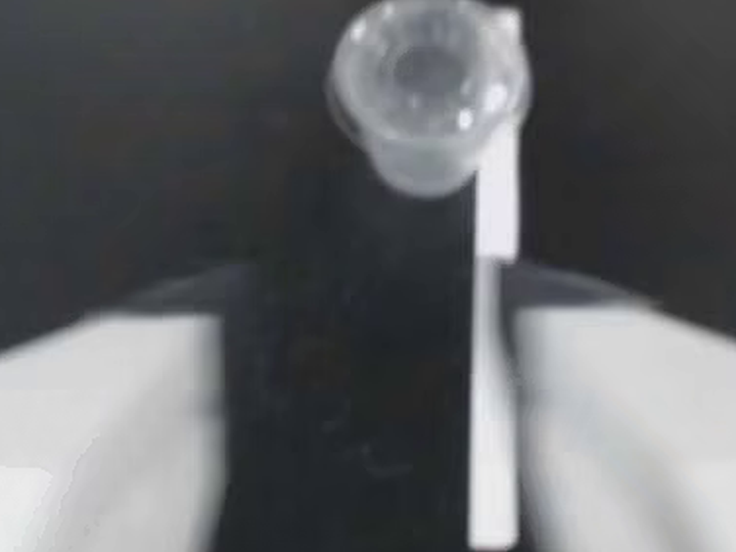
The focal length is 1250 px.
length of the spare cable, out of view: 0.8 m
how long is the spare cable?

0.8 m

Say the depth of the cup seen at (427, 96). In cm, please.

27.7

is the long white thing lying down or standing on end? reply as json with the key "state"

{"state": "lying down"}

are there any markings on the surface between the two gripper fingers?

it's mostly plain and dark, with a few faint pale squiggly marks near the bottom.

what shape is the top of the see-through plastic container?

round, like a circle

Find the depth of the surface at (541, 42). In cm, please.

32.6

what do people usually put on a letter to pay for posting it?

a postage stamp

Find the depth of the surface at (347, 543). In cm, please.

26.1

